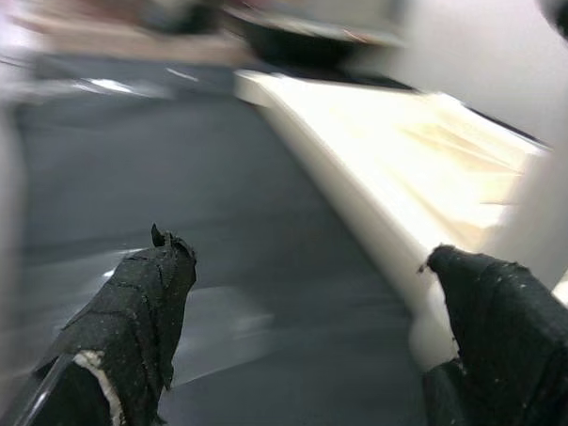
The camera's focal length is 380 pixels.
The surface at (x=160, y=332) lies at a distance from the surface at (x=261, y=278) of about 7 inches.
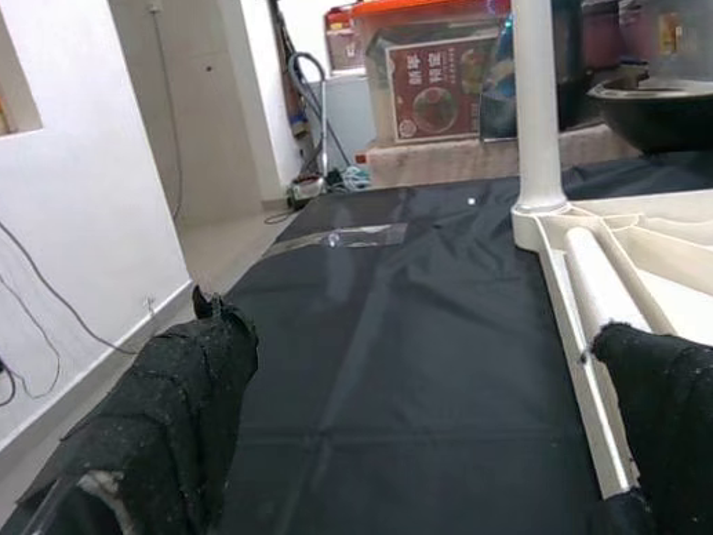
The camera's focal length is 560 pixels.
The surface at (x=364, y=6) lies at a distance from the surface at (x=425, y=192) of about 20 inches.
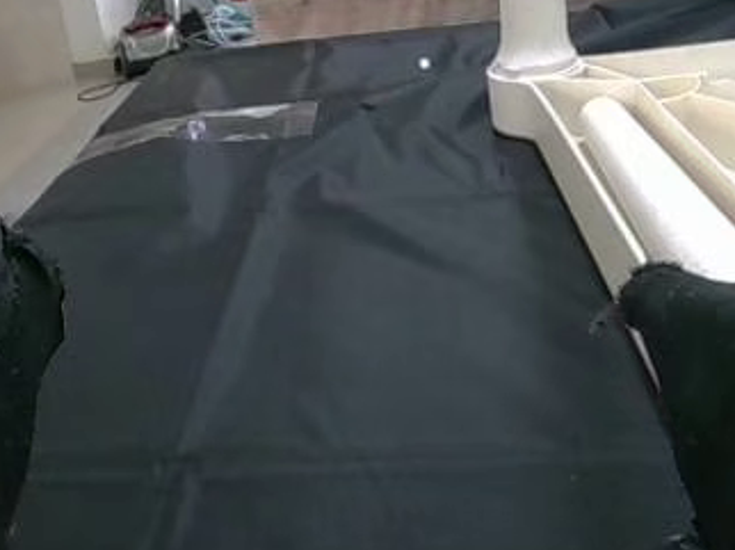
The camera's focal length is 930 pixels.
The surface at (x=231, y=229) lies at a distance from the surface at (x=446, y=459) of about 8 inches.
